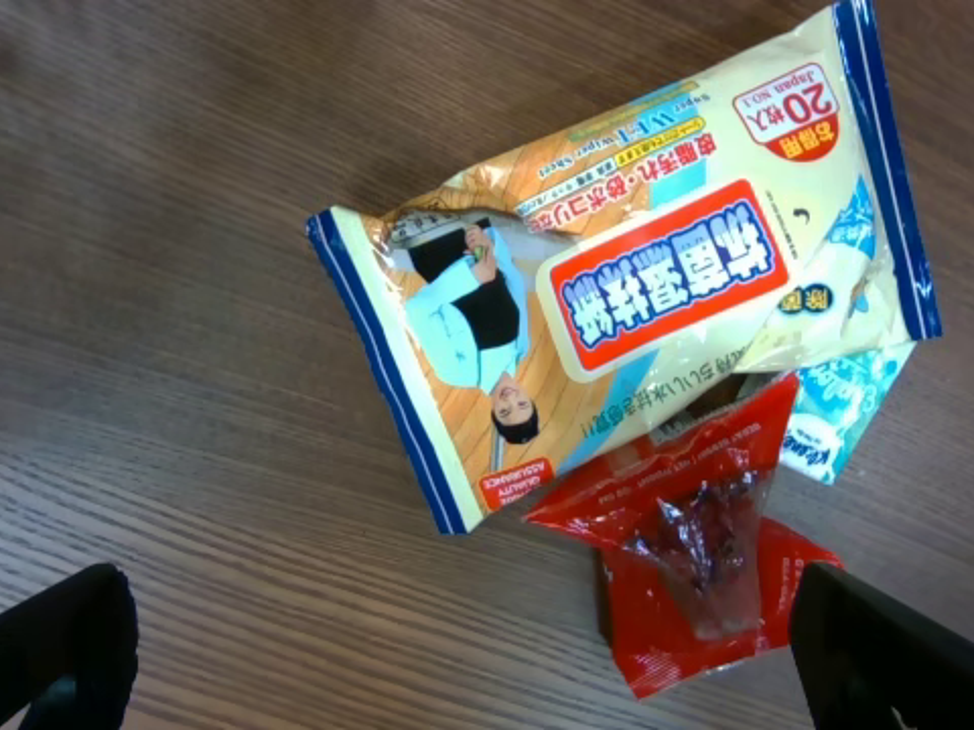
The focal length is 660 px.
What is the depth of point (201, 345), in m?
0.261
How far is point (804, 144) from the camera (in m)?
0.237
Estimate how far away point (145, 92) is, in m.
0.237
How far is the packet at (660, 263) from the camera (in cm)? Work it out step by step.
Actual size: about 21.7 cm
Endpoints: (378, 378), (902, 166)
Size in the image = sqrt((902 - 378)^2 + (378 - 166)^2) = 565 px
Depth = focal length * actual size / size in the image = 660 * 21.7 / 565 = 25.3 cm
